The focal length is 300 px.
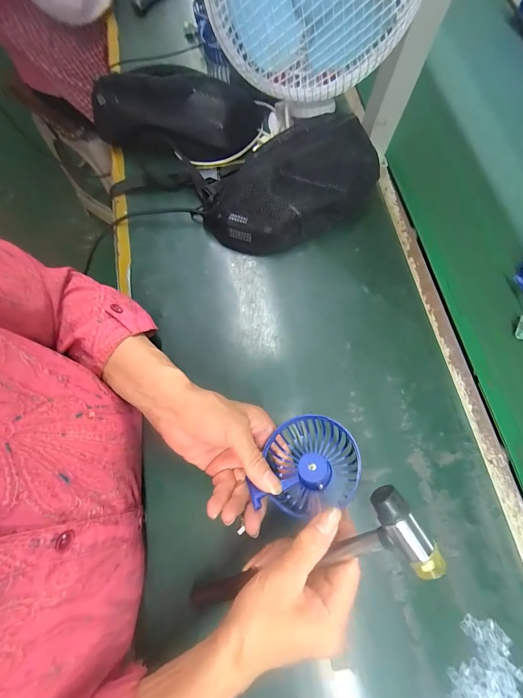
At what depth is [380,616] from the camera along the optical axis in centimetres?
32.0

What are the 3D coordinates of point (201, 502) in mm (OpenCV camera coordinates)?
(-68, 173, 358)

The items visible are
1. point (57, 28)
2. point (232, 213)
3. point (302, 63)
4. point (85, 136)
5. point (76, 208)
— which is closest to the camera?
point (302, 63)

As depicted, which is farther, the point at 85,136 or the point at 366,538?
the point at 85,136

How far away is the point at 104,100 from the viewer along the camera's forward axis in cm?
45.7

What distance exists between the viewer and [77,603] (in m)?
0.241

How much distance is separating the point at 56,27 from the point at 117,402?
0.822m

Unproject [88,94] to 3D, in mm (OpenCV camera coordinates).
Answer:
(-406, -600, 685)

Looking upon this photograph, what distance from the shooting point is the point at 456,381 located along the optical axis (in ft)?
1.234

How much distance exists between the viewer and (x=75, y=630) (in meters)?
0.242

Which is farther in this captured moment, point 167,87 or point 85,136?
point 85,136

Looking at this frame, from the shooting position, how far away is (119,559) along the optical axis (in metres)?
0.280

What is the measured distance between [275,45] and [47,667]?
21.56 inches

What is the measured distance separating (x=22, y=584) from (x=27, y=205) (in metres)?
1.469

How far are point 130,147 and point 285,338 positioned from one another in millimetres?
393

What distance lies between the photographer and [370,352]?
38.7 centimetres

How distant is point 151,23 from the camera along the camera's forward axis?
1.879 feet

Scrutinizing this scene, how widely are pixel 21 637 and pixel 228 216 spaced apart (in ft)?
1.401

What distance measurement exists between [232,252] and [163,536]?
0.361 metres

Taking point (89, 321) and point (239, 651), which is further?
point (89, 321)

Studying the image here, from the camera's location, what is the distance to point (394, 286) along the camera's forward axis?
39.8 cm

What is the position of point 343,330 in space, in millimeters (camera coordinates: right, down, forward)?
(110, -27, 396)

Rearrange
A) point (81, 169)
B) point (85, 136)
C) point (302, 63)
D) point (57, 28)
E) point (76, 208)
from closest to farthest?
point (302, 63)
point (57, 28)
point (85, 136)
point (81, 169)
point (76, 208)
